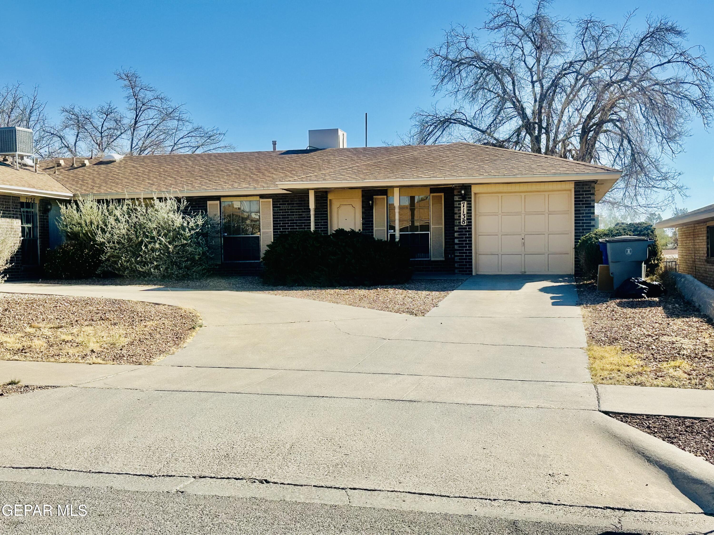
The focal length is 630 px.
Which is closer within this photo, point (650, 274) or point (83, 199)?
point (650, 274)

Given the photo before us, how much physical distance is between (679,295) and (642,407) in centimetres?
761

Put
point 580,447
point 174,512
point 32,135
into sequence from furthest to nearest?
point 32,135, point 580,447, point 174,512

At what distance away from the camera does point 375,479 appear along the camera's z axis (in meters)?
4.22

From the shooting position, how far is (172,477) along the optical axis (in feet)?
14.2

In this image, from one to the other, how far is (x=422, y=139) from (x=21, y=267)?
22.0m

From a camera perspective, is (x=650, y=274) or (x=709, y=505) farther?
(x=650, y=274)

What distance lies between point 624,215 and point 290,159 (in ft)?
70.6

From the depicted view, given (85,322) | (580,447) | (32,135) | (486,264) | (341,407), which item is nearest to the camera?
(580,447)

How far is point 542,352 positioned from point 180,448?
4.94 meters

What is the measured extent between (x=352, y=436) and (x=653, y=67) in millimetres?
30880

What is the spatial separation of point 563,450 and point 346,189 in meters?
14.3

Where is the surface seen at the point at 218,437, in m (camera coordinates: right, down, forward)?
(-1.12, 1.37, 5.06)

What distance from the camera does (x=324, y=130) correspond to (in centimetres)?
2341

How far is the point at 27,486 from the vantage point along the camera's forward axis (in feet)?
13.8

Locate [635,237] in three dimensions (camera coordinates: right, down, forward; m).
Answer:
(5.59, -0.61, 12.59)

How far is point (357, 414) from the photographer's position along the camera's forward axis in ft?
18.4

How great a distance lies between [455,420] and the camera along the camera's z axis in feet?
17.8

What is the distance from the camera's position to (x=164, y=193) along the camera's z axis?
61.2 feet

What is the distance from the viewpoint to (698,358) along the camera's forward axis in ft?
24.1

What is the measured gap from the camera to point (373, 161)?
19344 millimetres

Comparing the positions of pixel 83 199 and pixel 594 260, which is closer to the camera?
pixel 594 260

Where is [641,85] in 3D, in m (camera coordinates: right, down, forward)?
(13.61, -8.73, 30.03)
